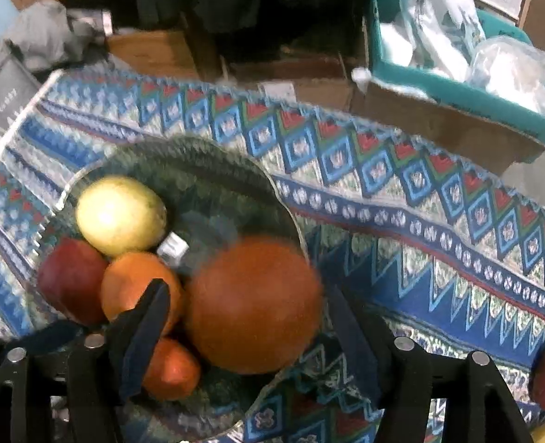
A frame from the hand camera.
(1) Quick one: depth of the cloth at 421,237? Tell me briefly.
Solution: Its depth is about 18.7 cm.
(2) please estimate depth for the plate at 213,172
Tell me briefly.
Solution: Its depth is about 24.7 cm.
(3) I'd like the distance from the camera to point 421,64. Tell me briefly.
Solution: It's roughly 35.5 cm from the lens.
